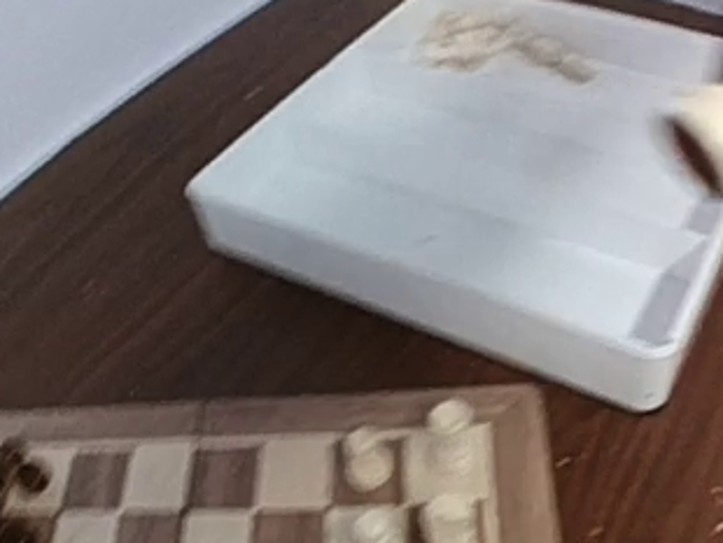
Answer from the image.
Input: What is the true 3D distance from pixel [717, 378] to pixel [80, 476], in inches? Use a full sentence.
Output: A string stretched from pixel [717, 378] to pixel [80, 476] would measure 11.3 inches.
Input: Could you check which is nearer to the camera, pixel [717, 378] or pixel [358, 19]? Use a full sentence.
Output: Measured from the camera, the closer of pixel [717, 378] and pixel [358, 19] is pixel [717, 378].
Input: Estimate how far from the lens pixel [215, 96] is. Report lengths in inches. Use a full sentence.
Output: The camera is separated from pixel [215, 96] by 22.4 inches.
Input: I'd like the distance from the camera to pixel [642, 516]. Report lengths in inches. Use a full sentence.
Output: Pixel [642, 516] sits 11.4 inches from the camera.
Input: How far does pixel [425, 120] lie from the point of view of this shot, in inches? Use a full sentence.
Output: The distance between the lens and pixel [425, 120] is 19.5 inches.
Input: How far away does pixel [80, 476] sit from the point where this was shot, in inches? Use a full sentence.
Output: The estimated depth of pixel [80, 476] from the camera is 12.5 inches.
